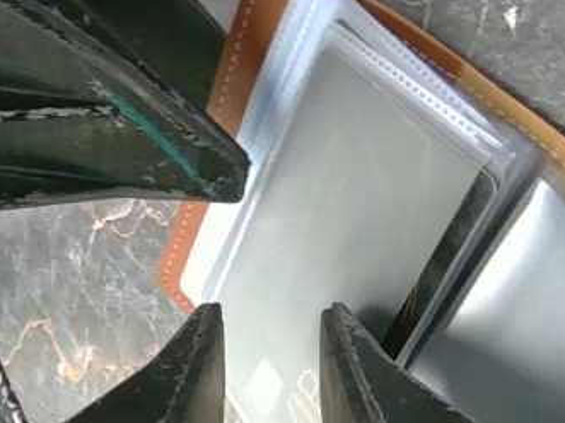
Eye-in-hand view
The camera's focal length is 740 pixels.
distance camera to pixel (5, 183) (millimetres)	167
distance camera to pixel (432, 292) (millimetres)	136
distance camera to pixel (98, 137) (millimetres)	162
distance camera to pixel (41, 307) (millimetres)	328
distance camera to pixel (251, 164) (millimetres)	183
